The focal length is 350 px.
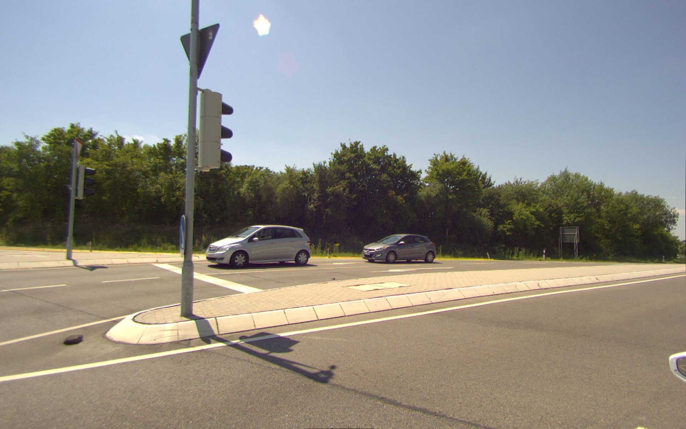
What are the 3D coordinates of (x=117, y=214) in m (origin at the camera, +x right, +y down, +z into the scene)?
(-20.07, -0.22, 30.88)

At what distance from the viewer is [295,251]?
47.6ft

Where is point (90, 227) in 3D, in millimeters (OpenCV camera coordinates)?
(-21056, 820, 29046)

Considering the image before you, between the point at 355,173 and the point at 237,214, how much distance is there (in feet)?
39.2

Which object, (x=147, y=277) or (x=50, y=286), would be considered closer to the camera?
(x=50, y=286)

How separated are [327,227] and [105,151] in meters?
19.9

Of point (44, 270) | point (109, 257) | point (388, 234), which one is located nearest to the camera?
point (44, 270)

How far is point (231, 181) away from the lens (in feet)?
106

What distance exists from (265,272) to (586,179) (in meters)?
53.2

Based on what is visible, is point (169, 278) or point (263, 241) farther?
point (263, 241)

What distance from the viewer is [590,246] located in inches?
2090

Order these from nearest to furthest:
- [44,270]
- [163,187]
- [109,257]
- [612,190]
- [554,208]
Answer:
1. [44,270]
2. [109,257]
3. [163,187]
4. [554,208]
5. [612,190]

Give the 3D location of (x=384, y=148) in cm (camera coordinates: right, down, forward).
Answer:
(438, -739, 3935)

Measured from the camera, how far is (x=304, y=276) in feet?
34.1

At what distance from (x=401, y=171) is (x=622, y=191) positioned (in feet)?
168

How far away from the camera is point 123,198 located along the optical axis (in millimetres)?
30801

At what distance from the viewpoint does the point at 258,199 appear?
33.4 metres

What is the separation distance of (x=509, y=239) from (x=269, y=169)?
101 feet

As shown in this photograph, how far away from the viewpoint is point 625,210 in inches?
2132

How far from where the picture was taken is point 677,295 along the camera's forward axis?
8.27 m

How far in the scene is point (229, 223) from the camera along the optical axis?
1265 inches

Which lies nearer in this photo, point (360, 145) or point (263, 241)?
point (263, 241)

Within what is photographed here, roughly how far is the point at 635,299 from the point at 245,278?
9.25 metres
